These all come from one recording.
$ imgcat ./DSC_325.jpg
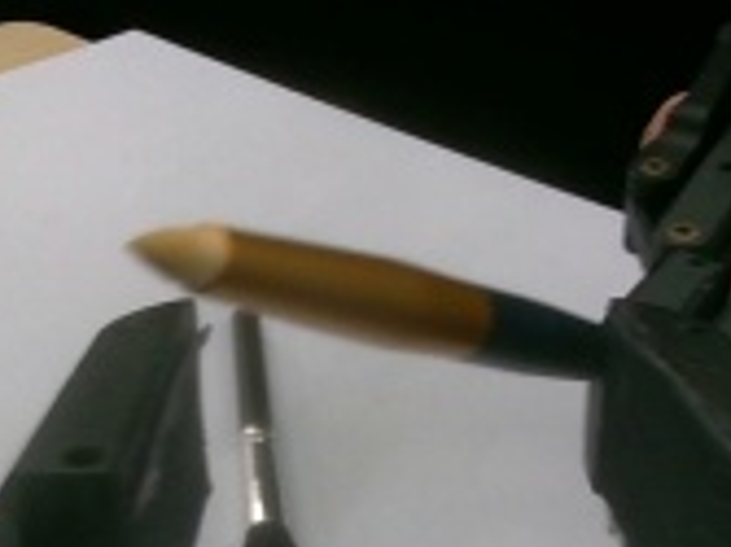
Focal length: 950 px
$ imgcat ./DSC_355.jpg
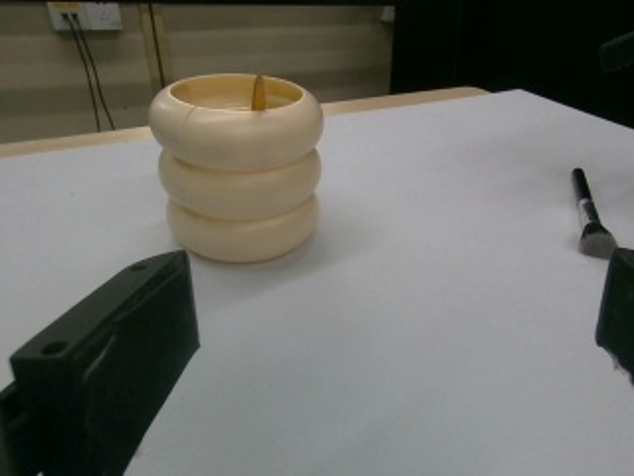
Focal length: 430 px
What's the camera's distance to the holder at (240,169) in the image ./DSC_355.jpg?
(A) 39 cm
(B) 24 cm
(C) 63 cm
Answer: (B) 24 cm
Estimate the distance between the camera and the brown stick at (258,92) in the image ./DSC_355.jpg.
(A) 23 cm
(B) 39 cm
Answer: (A) 23 cm
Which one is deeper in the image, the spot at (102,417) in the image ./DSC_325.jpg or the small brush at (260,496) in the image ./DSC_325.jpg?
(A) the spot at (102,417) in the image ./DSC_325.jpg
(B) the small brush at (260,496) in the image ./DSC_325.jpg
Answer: (B) the small brush at (260,496) in the image ./DSC_325.jpg
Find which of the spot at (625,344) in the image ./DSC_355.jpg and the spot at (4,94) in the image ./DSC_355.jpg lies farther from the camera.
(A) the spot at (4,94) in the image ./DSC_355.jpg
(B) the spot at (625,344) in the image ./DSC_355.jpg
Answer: (A) the spot at (4,94) in the image ./DSC_355.jpg
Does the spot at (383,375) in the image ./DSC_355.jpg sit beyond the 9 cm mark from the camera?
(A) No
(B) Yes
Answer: (B) Yes
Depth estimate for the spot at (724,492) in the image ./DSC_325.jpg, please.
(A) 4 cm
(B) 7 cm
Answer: (B) 7 cm
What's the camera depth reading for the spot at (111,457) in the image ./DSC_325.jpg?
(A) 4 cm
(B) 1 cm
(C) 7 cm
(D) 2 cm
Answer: (C) 7 cm
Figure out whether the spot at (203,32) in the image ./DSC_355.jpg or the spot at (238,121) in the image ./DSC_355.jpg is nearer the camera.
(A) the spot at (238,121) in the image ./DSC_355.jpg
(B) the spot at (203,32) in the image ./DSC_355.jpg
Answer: (A) the spot at (238,121) in the image ./DSC_355.jpg
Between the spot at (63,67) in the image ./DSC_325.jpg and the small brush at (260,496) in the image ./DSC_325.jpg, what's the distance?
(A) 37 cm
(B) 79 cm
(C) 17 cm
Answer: (A) 37 cm
